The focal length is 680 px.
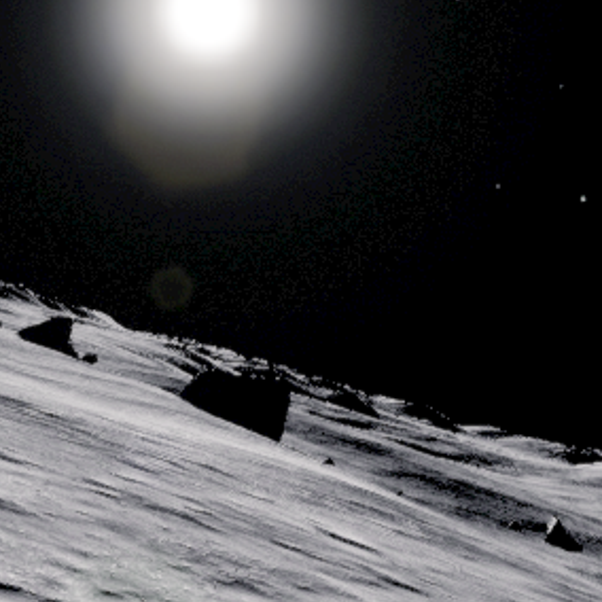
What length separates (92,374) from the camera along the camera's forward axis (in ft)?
209

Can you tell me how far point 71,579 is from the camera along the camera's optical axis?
24.1 ft

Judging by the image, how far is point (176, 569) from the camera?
30.4ft

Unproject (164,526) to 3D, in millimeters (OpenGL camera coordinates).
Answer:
(-2422, -4012, -11327)

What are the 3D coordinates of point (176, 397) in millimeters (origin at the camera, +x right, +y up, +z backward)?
(-13655, -10752, -71081)

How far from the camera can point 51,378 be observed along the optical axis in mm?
46340

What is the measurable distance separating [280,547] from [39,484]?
4863 mm

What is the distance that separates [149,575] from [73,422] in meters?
14.6

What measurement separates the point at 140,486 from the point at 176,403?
45.3m

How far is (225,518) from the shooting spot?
45.6ft

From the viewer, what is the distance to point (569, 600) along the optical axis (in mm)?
20898

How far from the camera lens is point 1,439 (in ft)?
47.0

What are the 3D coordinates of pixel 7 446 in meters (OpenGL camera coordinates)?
(-6.51, -3.27, -13.82)

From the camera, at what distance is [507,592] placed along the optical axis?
712 inches

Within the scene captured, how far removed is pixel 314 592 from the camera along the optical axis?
1056cm

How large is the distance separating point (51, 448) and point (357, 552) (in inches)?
297

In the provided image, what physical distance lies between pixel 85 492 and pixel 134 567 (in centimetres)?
356

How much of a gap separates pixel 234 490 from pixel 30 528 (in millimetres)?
9746
